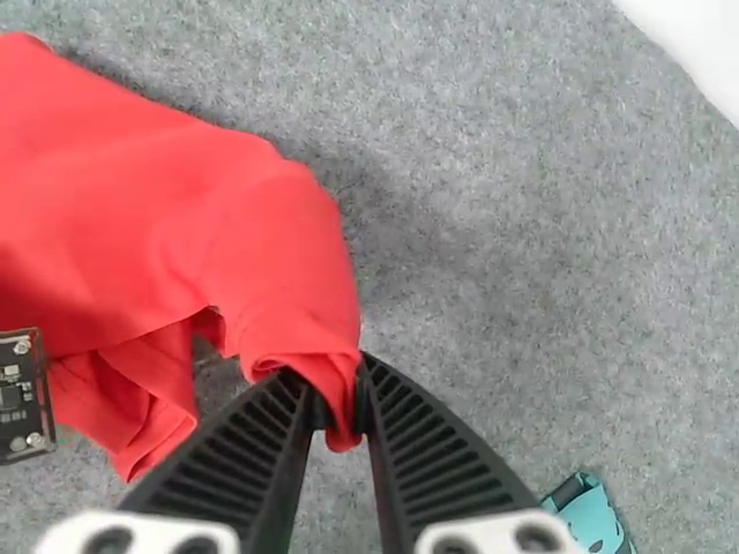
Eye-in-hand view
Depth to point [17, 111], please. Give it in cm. About 20.3 centimetres.
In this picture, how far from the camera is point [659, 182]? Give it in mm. It's roughly 334 millimetres from the lens.
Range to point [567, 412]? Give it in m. Close to 0.323 metres.
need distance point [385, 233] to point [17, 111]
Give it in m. About 0.172 metres.
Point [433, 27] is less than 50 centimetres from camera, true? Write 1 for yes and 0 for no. 1
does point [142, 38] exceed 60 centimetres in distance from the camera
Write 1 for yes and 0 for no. 0
